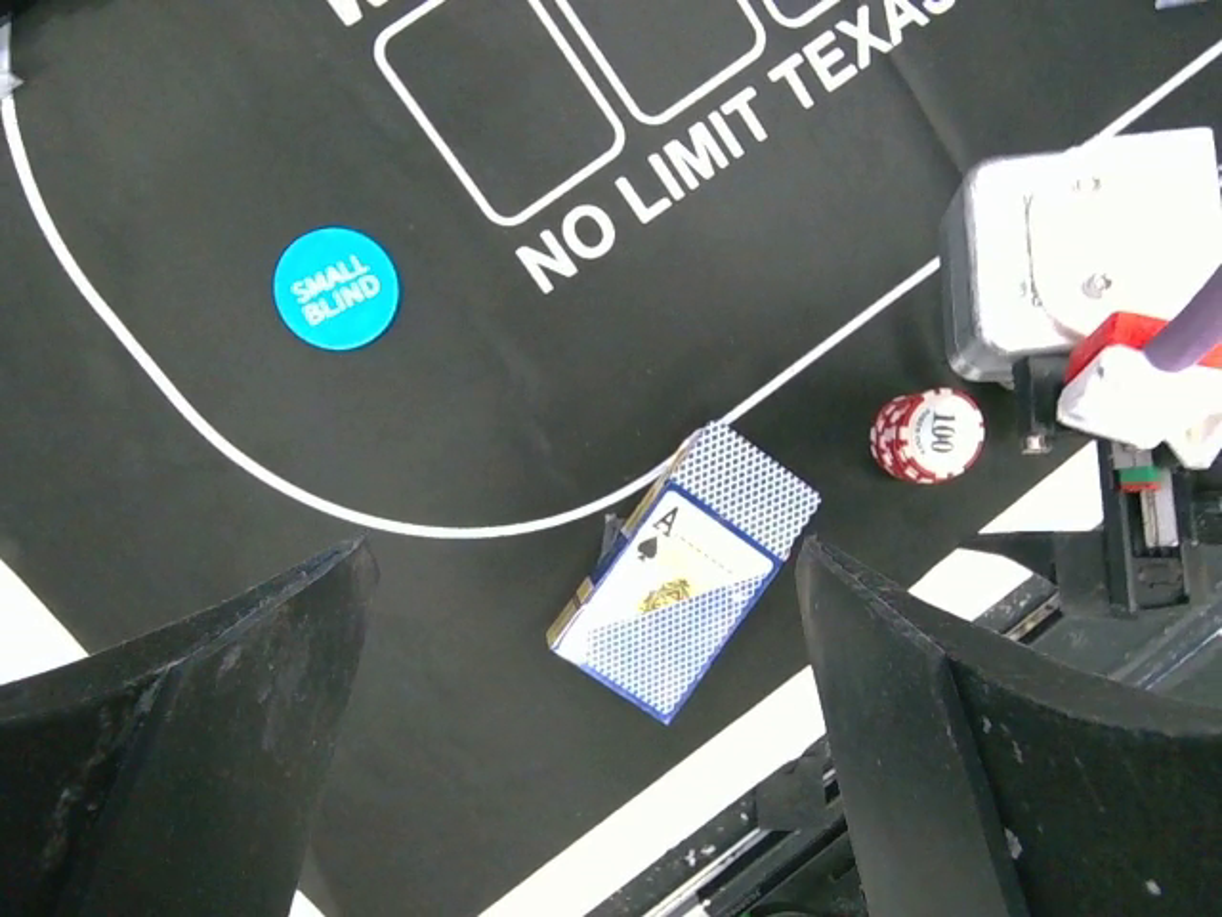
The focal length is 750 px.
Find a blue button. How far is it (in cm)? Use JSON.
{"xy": [337, 281], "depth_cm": 31.2}
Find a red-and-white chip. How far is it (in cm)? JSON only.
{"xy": [927, 438], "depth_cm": 32.9}
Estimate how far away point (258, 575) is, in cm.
32.2
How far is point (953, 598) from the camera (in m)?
0.372
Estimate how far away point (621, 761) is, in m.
0.354
